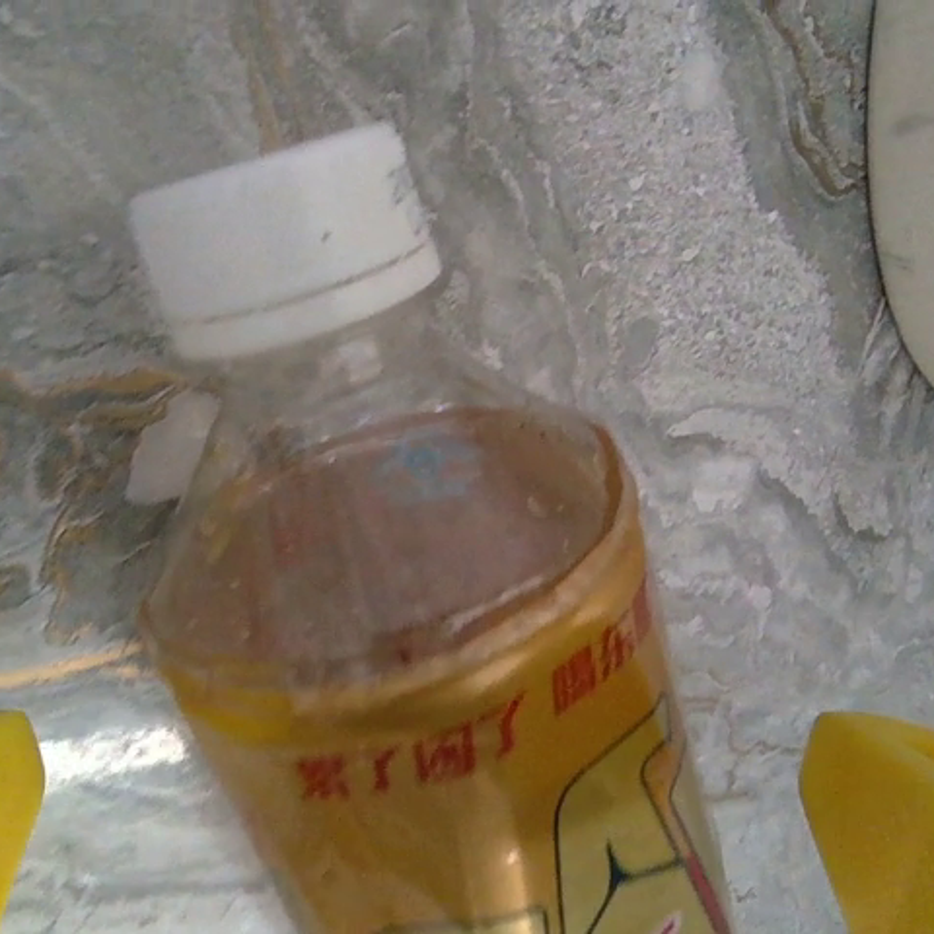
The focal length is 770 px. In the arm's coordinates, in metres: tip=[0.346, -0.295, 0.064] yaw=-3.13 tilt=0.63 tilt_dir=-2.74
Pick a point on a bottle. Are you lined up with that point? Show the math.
Bottle: at (401, 631)
Where the gripper would land, going straight down: (419, 755)
Error right in the picture ≈ -0.010 m
Error up in the picture ≈ 0.023 m
Picture right, in the arm's axes = (cos(yaw), sin(yaw)) = (cos(-3.13), sin(-3.13)) = (-1.000, -0.012)
Picture up, in the arm's axes = (-sin(yaw), cos(yaw)) = (0.012, -1.000)
Move = error right × picture right + error up × picture up = -0.010 × (-1.000, -0.012) + 0.023 × (0.012, -1.000) = (0.010, -0.023) m
New position = tip + move = (0.346, -0.295) + (0.010, -0.023) = (0.356, -0.318) m
Distance to move = √(0.010² + (-0.023)²) = 0.025 m
Lined up (within 0.02 m)? 0.025 ≥ 0.02, so no
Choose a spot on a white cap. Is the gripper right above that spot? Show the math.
White cap: at (271, 251)
Where the gripper would land, going straight down: (419, 755)
Error right in the picture ≈ -0.016 m
Error up in the picture ≈ 0.058 m
Picture right, in the arm's axes = (cos(yaw), sin(yaw)) = (cos(-3.13), sin(-3.13)) = (-1.000, -0.012)
Picture up, in the arm's axes = (-sin(yaw), cos(yaw)) = (0.012, -1.000)
Move = error right × picture right + error up × picture up = -0.016 × (-1.000, -0.012) + 0.058 × (0.012, -1.000) = (0.017, -0.058) m
New position = tip + move = (0.346, -0.295) + (0.017, -0.058) = (0.363, -0.353) m
Distance to move = √(0.017² + (-0.058)²) = 0.060 m
Lined up (within 0.02 m)? 0.060 ≥ 0.02, so no
